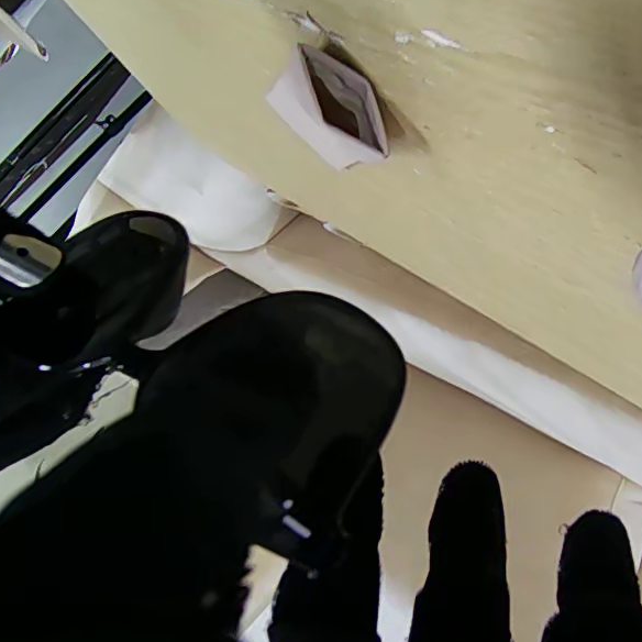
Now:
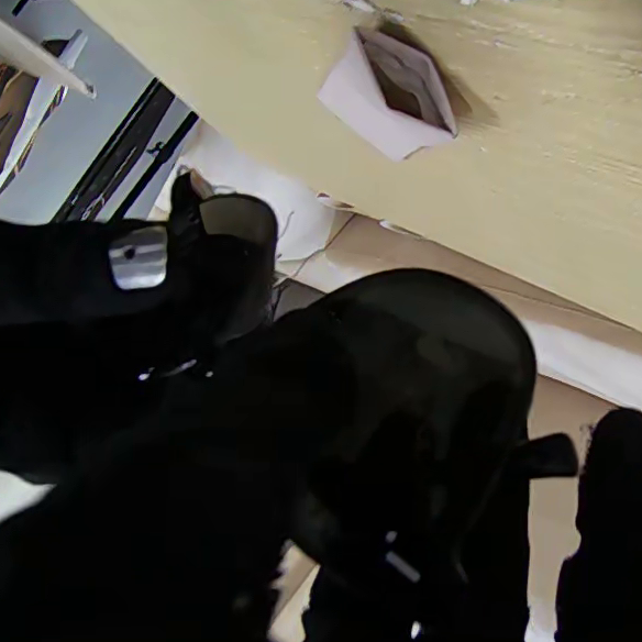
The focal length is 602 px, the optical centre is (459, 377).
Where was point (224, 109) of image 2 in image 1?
[180, 98]
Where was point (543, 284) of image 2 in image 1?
[471, 302]
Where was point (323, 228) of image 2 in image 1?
[268, 222]
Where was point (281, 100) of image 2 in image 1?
[233, 97]
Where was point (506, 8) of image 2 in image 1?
[433, 51]
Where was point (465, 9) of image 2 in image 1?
[399, 45]
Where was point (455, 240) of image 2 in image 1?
[392, 251]
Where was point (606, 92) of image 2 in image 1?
[516, 138]
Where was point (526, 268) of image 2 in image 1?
[454, 286]
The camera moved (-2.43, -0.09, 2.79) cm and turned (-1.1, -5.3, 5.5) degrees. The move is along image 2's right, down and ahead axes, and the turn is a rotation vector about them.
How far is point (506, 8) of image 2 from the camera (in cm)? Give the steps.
Match in image 1: (433, 51)
Lens distortion: small
With the camera's turn undone = (433, 51) rotated by (1.1, 5.3, -5.5) degrees = (457, 38)
Shift in x = 457 - 506 = -49 px
Pixels from centre = 457 - 459 = -2 px
Depth = (focal length * move right - pixels from centre * move ahead) / shift = (602 * (-2.43) - (-2) * 2.79) / (-49) = (-1462.86 - (-5.58)) / (-49) = -1457.28 / (-49) = 29.7 cm
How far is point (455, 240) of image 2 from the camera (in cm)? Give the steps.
Match in image 1: (392, 251)
Lens distortion: small
With the camera's turn undone = (392, 251) rotated by (1.1, 5.3, -5.5) degrees = (435, 244)
Shift in x = 435 - 455 = -20 px
Pixels from centre = 435 - 459 = -24 px
Depth = (focal length * move right - pixels from centre * move ahead) / shift = (602 * (-2.43) - (-24) * 2.79) / (-20) = (-1462.86 - (-66.96)) / (-20) = -1395.9 / (-20) = 69.8 cm
